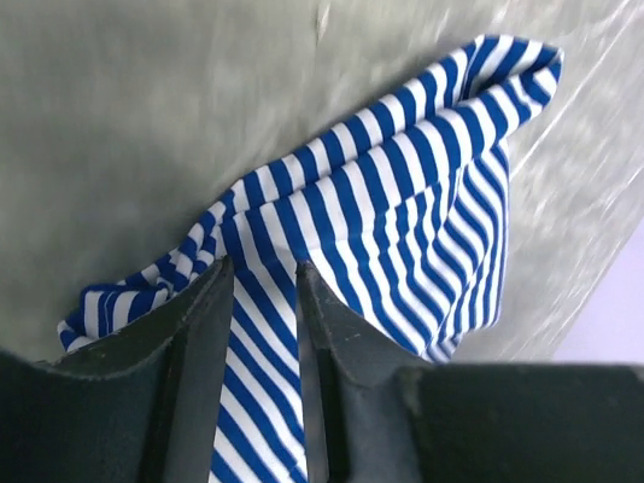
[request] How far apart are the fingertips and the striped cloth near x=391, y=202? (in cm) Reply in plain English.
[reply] Around 5.2 centimeters to the striped cloth.
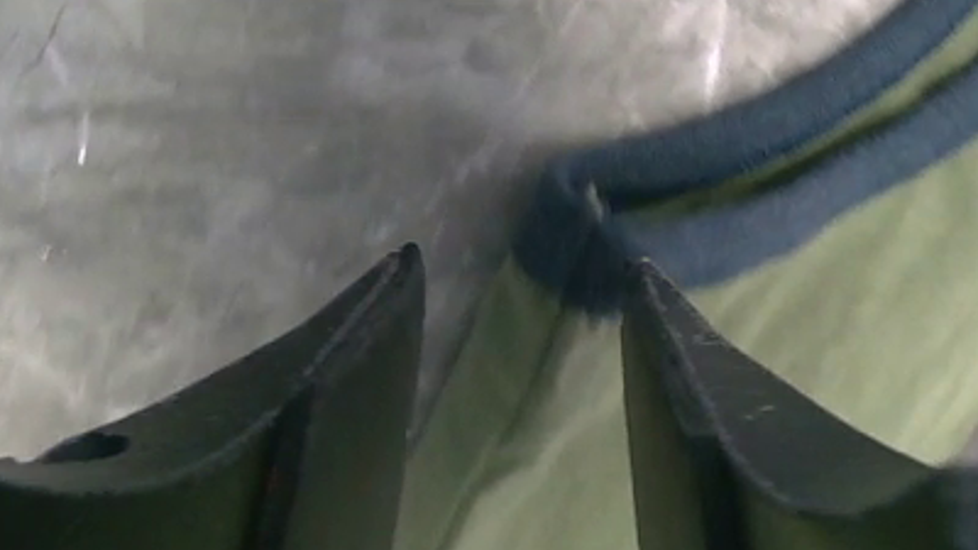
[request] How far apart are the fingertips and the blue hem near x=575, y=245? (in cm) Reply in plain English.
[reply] Around 2.7 centimeters to the blue hem near x=575, y=245.
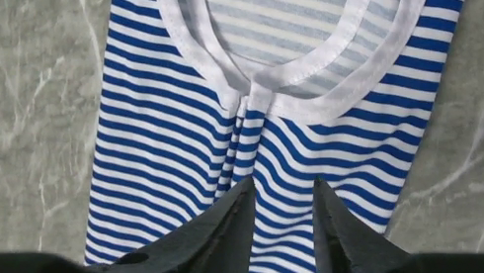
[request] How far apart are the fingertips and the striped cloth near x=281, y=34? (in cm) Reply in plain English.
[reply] Around 10.4 centimeters to the striped cloth.
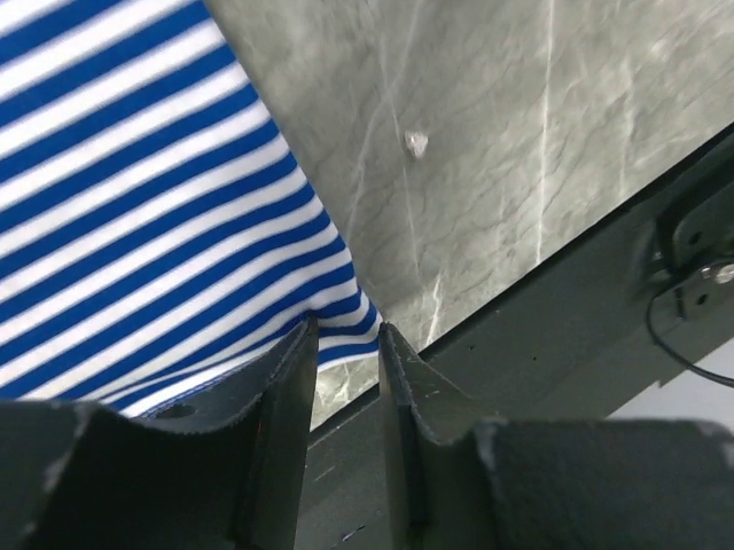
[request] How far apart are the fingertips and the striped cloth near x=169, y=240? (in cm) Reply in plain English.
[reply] Around 6.2 centimeters to the striped cloth.
